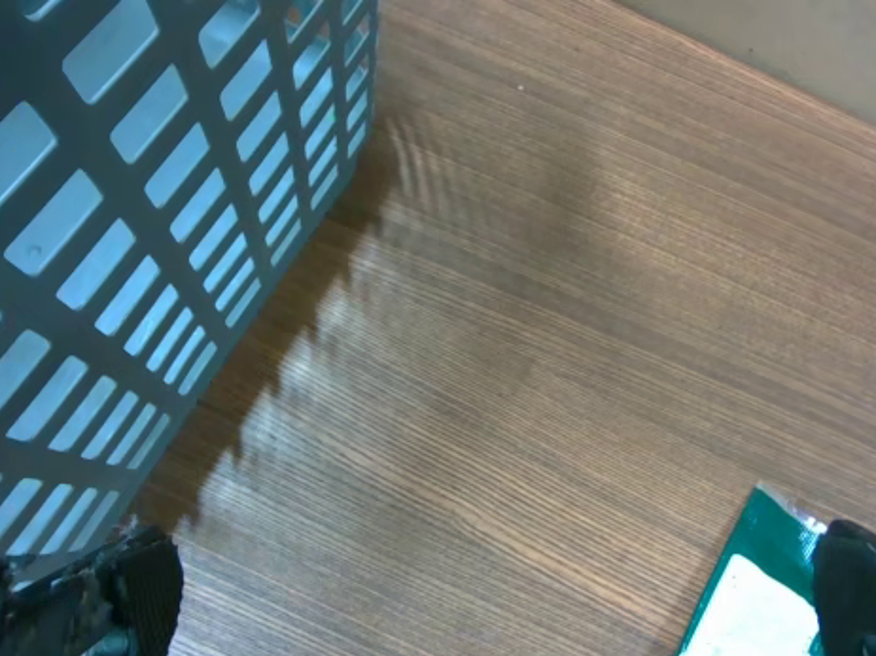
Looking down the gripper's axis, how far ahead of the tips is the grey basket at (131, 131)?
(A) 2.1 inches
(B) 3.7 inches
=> (B) 3.7 inches
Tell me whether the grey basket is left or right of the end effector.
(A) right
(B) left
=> (B) left
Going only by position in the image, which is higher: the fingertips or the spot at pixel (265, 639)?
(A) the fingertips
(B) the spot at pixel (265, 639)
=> (A) the fingertips
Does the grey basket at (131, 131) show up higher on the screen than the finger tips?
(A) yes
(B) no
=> (A) yes
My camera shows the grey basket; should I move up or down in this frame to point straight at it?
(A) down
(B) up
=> (B) up
